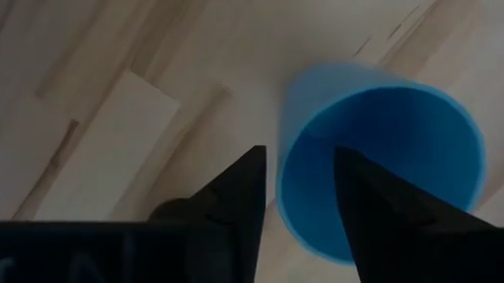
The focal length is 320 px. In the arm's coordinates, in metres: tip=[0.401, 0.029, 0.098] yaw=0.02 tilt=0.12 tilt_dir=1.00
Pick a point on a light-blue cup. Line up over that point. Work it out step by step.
Light-blue cup: pixel (355, 108)
Going straight down, the gripper lands at: (277, 96)
Gap right in the picture ≈ 0.050 m
Gap up in the picture ≈ -0.007 m
Picture right, in the arm's axes = (cos(yaw), sin(yaw)) = (cos(0.02), sin(0.02)) = (1.000, 0.020)
Picture up, in the arm's axes = (-sin(yaw), cos(yaw)) = (-0.020, 1.000)
Move = gap right × picture right + gap up × picture up = 0.050 × (1.000, 0.020) + (-0.007) × (-0.020, 1.000) = (0.050, -0.006) m
Goal = tip + move = (0.401, 0.029) + (0.050, -0.006) = (0.451, 0.023) m
Length of the move = √(0.050² + (-0.006)²) = 0.050 m
Lined up before moving (within 0.02 m)? 0.050 ≥ 0.02, so no
